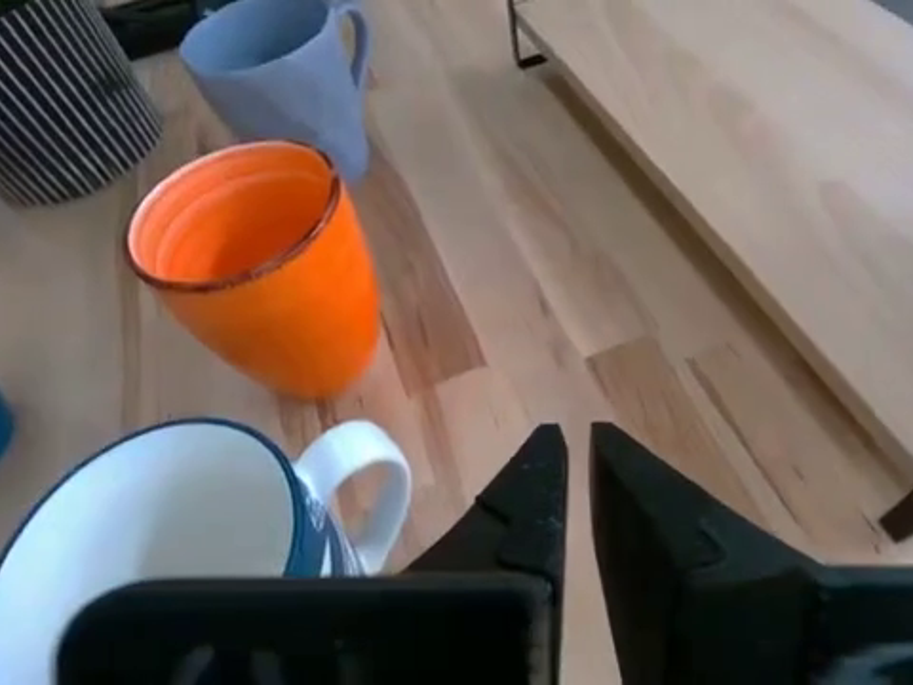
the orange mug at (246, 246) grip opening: 3 inches.
